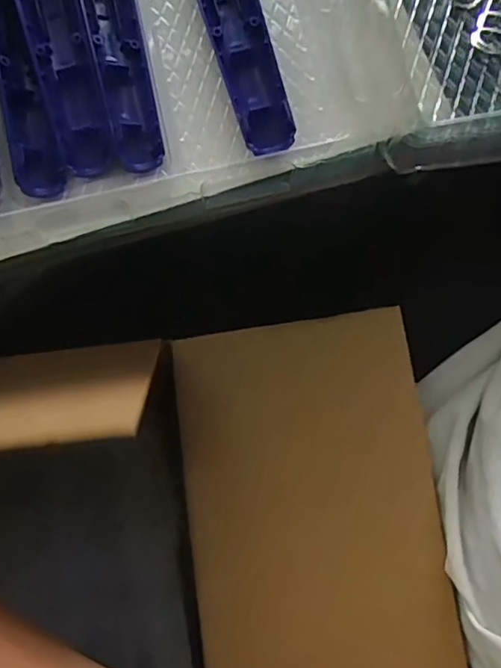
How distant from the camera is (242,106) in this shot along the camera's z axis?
337mm

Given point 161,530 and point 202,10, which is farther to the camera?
point 161,530

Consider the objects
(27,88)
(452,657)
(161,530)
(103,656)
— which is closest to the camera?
(27,88)

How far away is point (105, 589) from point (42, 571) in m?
0.07

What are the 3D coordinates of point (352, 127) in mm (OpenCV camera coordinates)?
(62, -127, 342)

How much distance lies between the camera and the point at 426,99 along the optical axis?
1.140ft

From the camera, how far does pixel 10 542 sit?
60.1cm

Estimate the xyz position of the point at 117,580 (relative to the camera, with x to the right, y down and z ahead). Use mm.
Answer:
(-155, 286, 622)

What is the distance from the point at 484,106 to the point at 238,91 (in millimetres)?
153

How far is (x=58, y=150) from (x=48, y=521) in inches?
18.18

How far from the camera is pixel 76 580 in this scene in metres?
0.61

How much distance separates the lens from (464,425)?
0.39m

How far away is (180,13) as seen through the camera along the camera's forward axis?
1.202 ft

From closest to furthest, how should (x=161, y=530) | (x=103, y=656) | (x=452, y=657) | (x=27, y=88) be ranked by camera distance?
(x=27, y=88) → (x=452, y=657) → (x=103, y=656) → (x=161, y=530)

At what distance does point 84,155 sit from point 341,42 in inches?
6.88

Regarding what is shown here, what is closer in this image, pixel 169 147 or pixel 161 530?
pixel 169 147

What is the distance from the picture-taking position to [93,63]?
13.29 inches

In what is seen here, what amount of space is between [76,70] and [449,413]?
13.34 inches

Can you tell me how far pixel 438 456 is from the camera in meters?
0.39

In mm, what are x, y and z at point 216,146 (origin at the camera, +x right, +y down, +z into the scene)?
(-23, -120, 347)

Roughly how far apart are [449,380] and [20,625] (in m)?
0.33

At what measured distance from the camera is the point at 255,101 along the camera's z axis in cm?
34.8

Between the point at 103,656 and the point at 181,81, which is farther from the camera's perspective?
the point at 103,656
